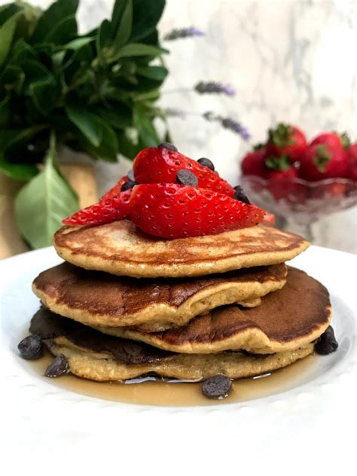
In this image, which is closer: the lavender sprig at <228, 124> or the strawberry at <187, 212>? strawberry
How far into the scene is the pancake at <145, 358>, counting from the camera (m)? 0.265
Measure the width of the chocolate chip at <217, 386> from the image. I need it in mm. 10
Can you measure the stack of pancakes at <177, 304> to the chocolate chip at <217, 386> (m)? 0.030
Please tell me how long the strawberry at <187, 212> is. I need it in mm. 45
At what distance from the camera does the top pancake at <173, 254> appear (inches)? 10.2
